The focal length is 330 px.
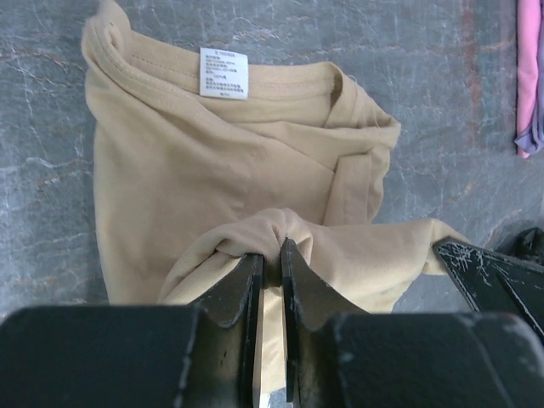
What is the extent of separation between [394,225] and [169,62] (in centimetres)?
17.4

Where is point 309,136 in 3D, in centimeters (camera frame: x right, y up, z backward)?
(2.5, 5.3, -25.6)

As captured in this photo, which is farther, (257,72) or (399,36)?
(399,36)

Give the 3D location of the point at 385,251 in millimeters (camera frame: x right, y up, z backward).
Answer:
(66, -28, -202)

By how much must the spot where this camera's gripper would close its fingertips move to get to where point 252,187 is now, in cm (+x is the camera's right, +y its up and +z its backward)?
(-1.6, 3.1, -8.6)

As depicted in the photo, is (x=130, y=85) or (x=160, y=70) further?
(x=160, y=70)

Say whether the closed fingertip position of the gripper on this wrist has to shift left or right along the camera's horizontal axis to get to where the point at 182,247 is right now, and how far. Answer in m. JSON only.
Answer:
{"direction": "left", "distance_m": 0.057}

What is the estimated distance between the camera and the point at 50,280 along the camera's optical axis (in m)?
0.186

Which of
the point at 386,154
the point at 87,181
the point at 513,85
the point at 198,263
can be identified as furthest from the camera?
the point at 513,85

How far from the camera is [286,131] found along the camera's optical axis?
0.249 m

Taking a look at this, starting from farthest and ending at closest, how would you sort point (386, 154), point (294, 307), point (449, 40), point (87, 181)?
1. point (449, 40)
2. point (386, 154)
3. point (87, 181)
4. point (294, 307)

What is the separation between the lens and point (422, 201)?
1.229 ft

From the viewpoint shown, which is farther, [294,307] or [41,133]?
[41,133]

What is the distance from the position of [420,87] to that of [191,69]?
24.1 centimetres

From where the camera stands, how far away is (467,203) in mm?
434

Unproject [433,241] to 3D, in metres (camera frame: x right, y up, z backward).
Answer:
(0.102, -0.024, -0.216)

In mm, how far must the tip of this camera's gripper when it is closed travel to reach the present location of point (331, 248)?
49

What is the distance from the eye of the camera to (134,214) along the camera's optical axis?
0.632 feet

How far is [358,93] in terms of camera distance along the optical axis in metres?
0.274

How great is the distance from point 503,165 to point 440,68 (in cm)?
21.4

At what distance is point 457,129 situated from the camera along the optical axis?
0.390m

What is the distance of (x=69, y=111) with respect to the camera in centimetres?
17.7

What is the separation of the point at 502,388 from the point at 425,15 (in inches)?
14.93

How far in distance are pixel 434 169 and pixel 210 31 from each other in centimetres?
28.7

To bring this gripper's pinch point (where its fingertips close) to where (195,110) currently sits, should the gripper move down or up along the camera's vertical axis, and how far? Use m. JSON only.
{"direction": "up", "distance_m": 0.073}

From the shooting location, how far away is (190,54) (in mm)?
205

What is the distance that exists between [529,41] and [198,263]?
1.682 feet
